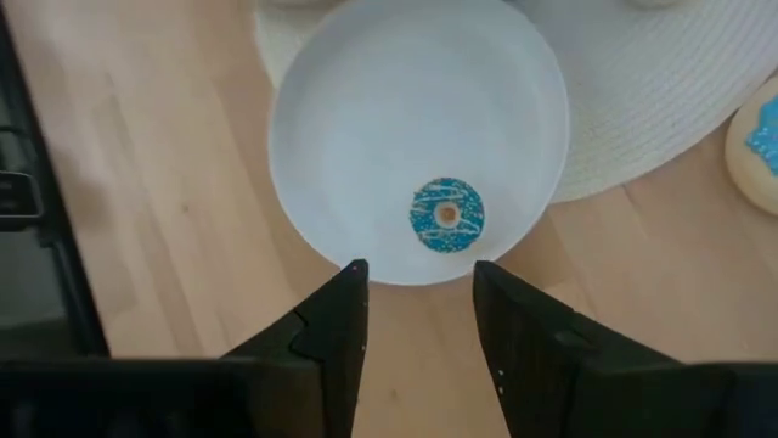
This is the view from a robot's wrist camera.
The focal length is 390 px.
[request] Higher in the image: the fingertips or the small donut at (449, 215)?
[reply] In the image, the small donut at (449, 215) appears higher than the fingertips.
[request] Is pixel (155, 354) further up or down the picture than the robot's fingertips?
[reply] Pixel (155, 354) is further down in the picture.
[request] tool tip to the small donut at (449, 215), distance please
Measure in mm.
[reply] Around 139 mm to the small donut at (449, 215).
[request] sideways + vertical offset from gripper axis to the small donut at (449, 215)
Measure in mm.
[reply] The alignment correction needed for the small donut at (449, 215) in the end effector's frame is 27 mm to the right and 29 mm down.
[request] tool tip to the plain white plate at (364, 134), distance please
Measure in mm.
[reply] Around 191 mm to the plain white plate at (364, 134).
